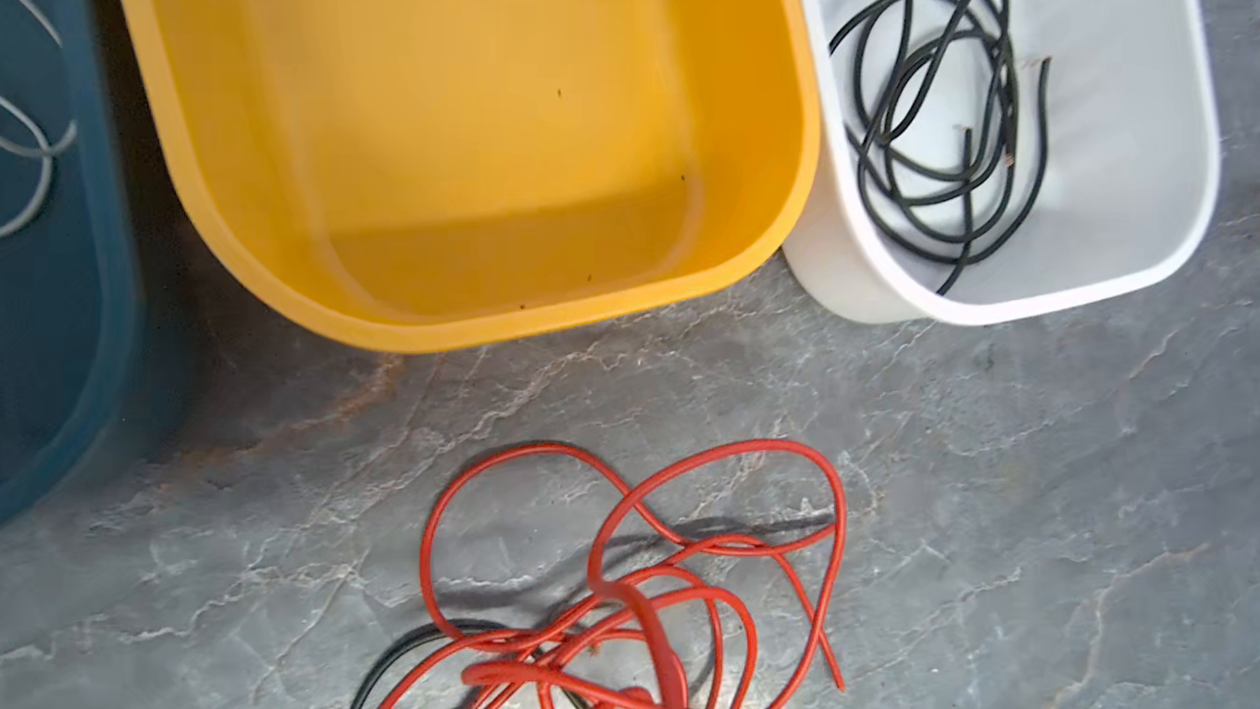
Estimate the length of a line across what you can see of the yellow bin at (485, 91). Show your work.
Real size ≈ 16.3 cm
Edges: (155, 118), (819, 118)
Apparent size = 819 - 155 = 664 px
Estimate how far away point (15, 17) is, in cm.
17.9
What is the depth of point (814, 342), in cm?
25.5
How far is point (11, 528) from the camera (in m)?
0.18
